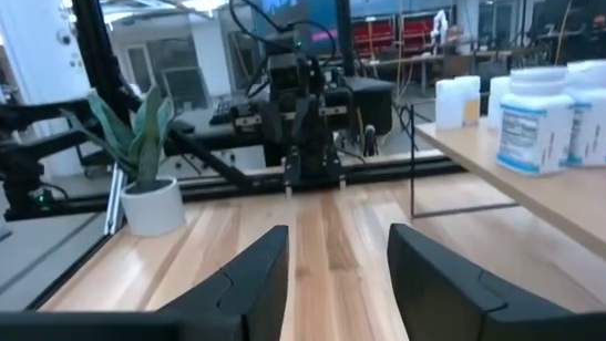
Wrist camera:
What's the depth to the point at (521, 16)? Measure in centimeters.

386.1 cm from the camera.

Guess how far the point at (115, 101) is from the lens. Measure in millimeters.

647 mm.

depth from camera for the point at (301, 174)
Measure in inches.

Looks like 28.8 in.

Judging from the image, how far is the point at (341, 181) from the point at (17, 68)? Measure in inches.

Looks like 152.3 in.

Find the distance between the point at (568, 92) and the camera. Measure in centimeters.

About 30.8 cm.

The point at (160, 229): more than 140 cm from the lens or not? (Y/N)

N

